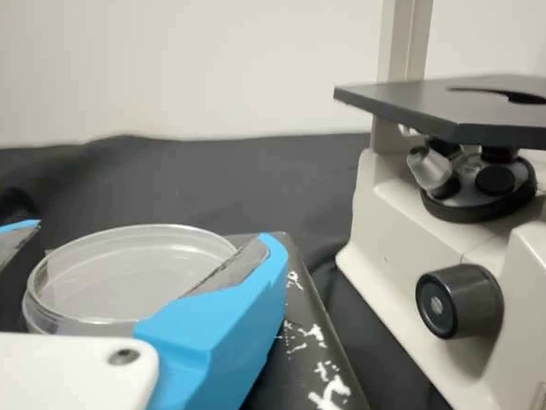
A string stretched from the microscope at column 460, row 264 to the surface at column 524, row 348 would measure 58 millimeters.
A string stretched from the surface at column 313, row 382 to the surface at column 349, row 186 would measure 571 millimeters.
A string stretched from the surface at column 11, row 152 to the surface at column 233, row 211 would measure 736 millimeters.
A string stretched from the surface at column 393, row 260 to the surface at column 505, row 248 would measure 113 millimeters.
From the lens, the surface at column 505, row 248 is about 265 millimeters away.
The depth at the microscope at column 460, row 264 is 266 millimeters.
The surface at column 233, row 211 lies at roughly 614 millimeters from the camera.
